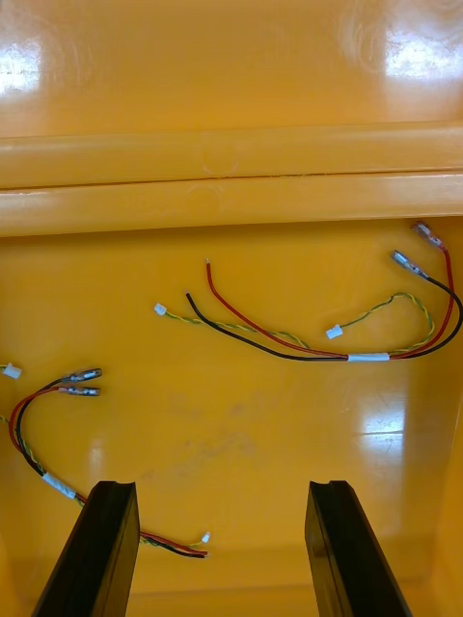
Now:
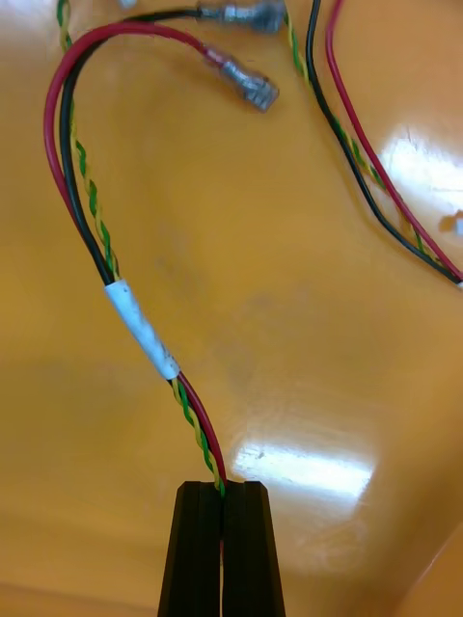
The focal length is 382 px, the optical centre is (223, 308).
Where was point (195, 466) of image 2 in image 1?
[249, 500]
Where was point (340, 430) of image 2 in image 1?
[324, 455]
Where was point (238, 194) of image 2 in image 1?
[203, 367]
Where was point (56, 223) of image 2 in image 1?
[126, 413]
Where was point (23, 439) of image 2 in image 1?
[153, 514]
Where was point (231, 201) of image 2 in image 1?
[201, 372]
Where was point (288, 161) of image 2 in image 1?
[220, 343]
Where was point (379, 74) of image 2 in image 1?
[244, 288]
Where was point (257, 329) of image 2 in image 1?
[245, 422]
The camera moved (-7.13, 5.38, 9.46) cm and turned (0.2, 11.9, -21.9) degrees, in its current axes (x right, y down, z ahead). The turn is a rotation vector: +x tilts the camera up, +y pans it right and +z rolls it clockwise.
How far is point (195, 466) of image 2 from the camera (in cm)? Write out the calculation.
Same point in image 1: (249, 500)
Lens distortion: small
Corrected for the turn = (249, 500) rotated by (-0.2, -11.9, 21.9) degrees = (95, 487)
Disparity in x = 95 − 195 = -100 px
Pixels from centre = 95 − 223 = -128 px
Depth = (focal length × move right − pixels from centre × move ahead) ÷ disparity = (382 × (-7.13) − (-128) × 9.46) ÷ (-100) = (-2723.66 − (-1210.88)) ÷ (-100) = -1512.78 ÷ (-100) = 15.1 cm
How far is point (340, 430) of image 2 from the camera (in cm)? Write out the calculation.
Same point in image 1: (324, 455)
Lens distortion: small
Corrected for the turn = (324, 455) rotated by (-0.2, -11.9, 21.9) degrees = (184, 466)
Disparity in x = 184 − 340 = -156 px
Pixels from centre = 184 − 223 = -39 px
Depth = (focal length × move right − pixels from centre × move ahead) ÷ disparity = (382 × (-7.13) − (-39) × 9.46) ÷ (-156) = (-2723.66 − (-368.94)) ÷ (-156) = -2354.72 ÷ (-156) = 15.1 cm
